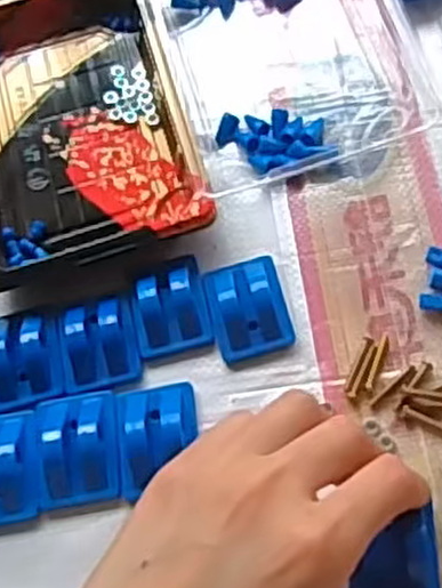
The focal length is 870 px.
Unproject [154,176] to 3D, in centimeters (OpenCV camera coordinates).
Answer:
(-3.3, -5.9, 43.2)

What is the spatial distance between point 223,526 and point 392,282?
6.26 inches

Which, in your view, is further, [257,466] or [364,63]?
[364,63]

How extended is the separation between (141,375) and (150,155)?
110 millimetres

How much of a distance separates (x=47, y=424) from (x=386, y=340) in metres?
0.15

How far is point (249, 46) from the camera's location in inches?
18.31

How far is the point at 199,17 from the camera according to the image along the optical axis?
475 mm

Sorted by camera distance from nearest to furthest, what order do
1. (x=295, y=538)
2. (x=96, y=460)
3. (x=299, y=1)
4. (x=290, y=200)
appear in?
(x=295, y=538)
(x=96, y=460)
(x=290, y=200)
(x=299, y=1)

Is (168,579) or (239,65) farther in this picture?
(239,65)

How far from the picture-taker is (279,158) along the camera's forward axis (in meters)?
0.42

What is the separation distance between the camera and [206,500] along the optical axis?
0.965ft

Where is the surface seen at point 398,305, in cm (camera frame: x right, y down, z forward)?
(8.1, 0.5, 39.8)

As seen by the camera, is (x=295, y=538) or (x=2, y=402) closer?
(x=295, y=538)

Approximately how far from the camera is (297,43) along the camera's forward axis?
462 millimetres

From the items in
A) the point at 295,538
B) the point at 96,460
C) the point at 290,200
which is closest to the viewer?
the point at 295,538

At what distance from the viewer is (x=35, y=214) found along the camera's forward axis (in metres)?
0.43

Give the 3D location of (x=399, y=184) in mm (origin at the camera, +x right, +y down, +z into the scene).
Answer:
(87, -53, 418)

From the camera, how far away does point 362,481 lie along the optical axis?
300mm

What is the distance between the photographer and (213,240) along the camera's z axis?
1.388 feet

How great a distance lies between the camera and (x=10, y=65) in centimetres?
46.8

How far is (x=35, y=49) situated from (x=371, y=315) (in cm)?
23.4

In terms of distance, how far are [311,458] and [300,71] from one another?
0.751 ft

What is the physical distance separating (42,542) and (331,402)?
0.434 ft
